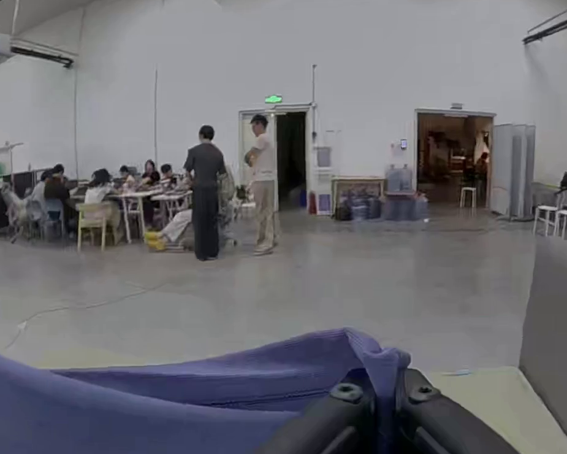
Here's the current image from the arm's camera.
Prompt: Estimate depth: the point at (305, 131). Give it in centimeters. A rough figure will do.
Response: The point at (305, 131) sits about 674 cm away.

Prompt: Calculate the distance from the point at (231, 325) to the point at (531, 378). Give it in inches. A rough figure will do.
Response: The distance is about 87 in.

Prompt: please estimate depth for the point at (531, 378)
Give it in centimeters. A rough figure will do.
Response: 86 cm from the camera.

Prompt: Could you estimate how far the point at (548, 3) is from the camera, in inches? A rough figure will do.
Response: It's 192 in away.

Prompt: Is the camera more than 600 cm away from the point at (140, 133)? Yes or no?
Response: yes

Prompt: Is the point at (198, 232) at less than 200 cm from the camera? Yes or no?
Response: no

